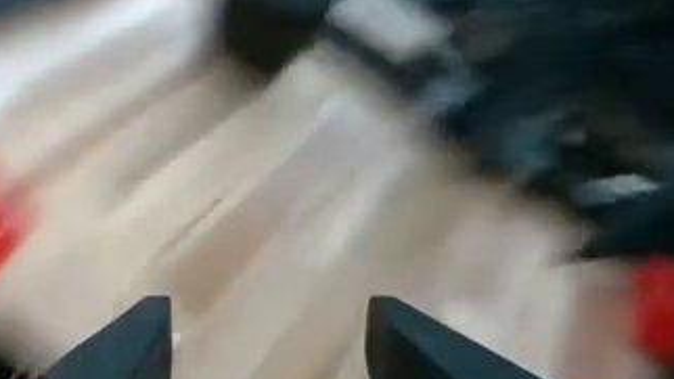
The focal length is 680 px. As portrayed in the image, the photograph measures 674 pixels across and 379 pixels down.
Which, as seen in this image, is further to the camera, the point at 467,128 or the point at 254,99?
the point at 467,128

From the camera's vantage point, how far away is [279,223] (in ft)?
1.69

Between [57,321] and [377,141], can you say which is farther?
[377,141]

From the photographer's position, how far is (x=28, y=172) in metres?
0.43

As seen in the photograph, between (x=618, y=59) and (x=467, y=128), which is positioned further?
(x=467, y=128)

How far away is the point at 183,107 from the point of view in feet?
1.83

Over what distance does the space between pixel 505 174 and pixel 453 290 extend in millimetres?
196

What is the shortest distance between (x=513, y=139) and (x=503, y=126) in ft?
0.06

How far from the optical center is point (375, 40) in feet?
2.57

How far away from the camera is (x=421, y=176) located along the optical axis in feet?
2.15

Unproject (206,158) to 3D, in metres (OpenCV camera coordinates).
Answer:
(-0.104, -0.025, 0.528)

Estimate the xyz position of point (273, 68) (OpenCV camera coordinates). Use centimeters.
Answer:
(-5.8, -10.7, 60.5)

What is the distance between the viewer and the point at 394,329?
0.306ft

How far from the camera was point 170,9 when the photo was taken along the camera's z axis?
2.160 ft

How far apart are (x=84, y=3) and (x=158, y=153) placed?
196 mm

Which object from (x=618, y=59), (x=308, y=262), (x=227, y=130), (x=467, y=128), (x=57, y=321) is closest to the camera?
(x=57, y=321)

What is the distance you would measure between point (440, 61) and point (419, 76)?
57mm

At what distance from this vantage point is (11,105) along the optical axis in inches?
18.26

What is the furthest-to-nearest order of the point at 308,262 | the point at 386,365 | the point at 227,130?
the point at 227,130
the point at 308,262
the point at 386,365

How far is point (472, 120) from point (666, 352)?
0.884ft

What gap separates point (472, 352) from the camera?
8.6cm

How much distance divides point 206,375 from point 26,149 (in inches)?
7.90

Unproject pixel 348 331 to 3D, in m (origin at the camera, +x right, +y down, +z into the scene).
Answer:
(0.006, 0.098, 0.472)
